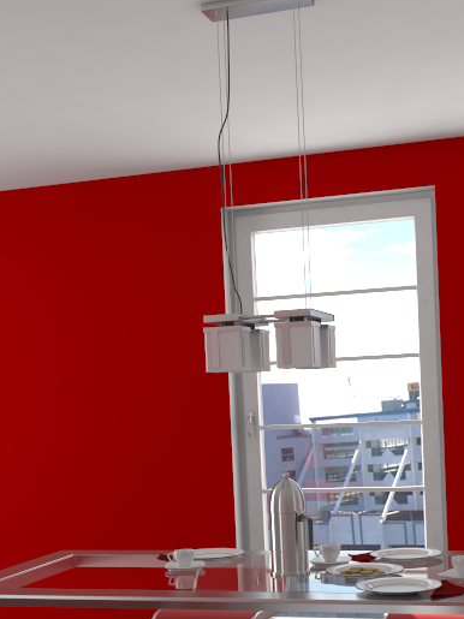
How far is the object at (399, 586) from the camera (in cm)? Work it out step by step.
Edges: (356, 586), (441, 584)
Physical size ≈ 21.4 cm
Size in pixels = √((441 - 356)² + (586 - 584)²) = 85 px
Focal length ≈ 1070 px
Depth = focal length × physical size / size in pixels = 1070 × 21.4 / 85 = 269.4 cm
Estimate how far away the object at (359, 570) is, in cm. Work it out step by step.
Edges: (326, 569), (403, 569)
Physical size ≈ 21.2 cm
Size in pixels = 403 - 326 = 77 px
Depth = focal length × physical size / size in pixels = 1070 × 21.2 / 77 = 294.6 cm
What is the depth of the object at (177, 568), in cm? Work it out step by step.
Edges: (164, 566), (204, 565)
Physical size ≈ 11.8 cm
Size in pixels = √((204 - 164)² + (566 - 565)²) = 40 px
Depth = focal length × physical size / size in pixels = 1070 × 11.8 / 40 = 315.6 cm
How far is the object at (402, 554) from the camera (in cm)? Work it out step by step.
Edges: (371, 554), (441, 554)
Physical size ≈ 20.9 cm
Size in pixels = 441 - 371 = 70 px
Depth = focal length × physical size / size in pixels = 1070 × 20.9 / 70 = 319.5 cm
